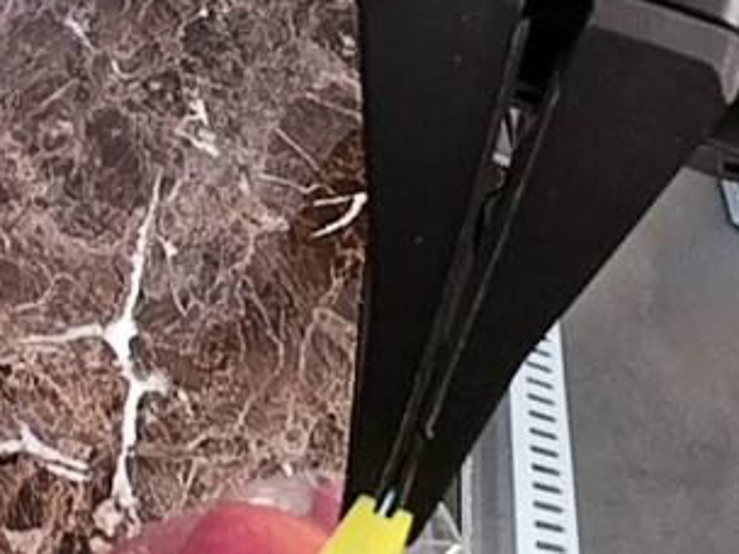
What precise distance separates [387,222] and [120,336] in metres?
0.277

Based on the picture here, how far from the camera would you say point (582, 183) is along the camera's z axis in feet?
0.309

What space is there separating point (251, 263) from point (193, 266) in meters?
0.032

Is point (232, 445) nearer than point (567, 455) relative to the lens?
Yes

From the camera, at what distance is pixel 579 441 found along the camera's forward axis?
441 mm

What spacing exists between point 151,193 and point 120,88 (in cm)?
7.6

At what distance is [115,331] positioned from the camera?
1.158 ft

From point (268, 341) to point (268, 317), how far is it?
0.014 m

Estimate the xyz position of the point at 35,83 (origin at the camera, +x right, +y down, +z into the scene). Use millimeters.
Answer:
(-179, -100, 412)

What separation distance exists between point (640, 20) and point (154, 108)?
392 mm

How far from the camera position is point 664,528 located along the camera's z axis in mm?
432

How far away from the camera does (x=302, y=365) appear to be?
15.39 inches

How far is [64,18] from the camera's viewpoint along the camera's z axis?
0.452 meters

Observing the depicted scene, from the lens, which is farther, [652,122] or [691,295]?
[691,295]

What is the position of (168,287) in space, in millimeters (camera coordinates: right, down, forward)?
(-93, 6, 380)

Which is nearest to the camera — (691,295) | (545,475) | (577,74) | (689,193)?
(577,74)

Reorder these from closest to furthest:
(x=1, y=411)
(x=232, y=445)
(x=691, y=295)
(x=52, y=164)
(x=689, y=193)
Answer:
1. (x=1, y=411)
2. (x=232, y=445)
3. (x=52, y=164)
4. (x=691, y=295)
5. (x=689, y=193)

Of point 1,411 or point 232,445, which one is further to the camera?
point 232,445

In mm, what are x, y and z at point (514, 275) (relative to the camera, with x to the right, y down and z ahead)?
(17, 0, 99)

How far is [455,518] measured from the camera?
0.374m

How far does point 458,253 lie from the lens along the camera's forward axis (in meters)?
0.101

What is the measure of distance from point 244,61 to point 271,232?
13.6cm

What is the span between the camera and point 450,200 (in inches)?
3.86
